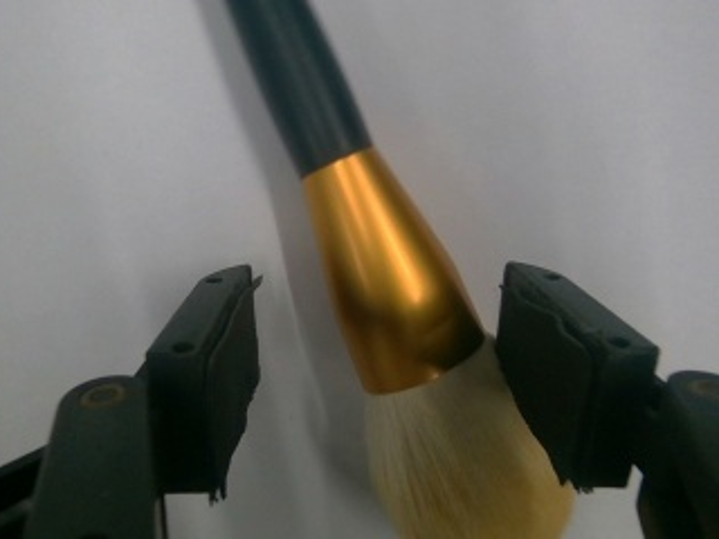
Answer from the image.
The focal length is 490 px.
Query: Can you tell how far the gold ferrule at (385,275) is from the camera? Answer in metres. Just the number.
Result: 0.083
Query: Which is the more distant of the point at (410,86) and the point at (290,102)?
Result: point at (410,86)
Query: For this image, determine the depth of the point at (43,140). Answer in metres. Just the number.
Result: 0.096
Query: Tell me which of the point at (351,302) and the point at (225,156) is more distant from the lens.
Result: point at (225,156)
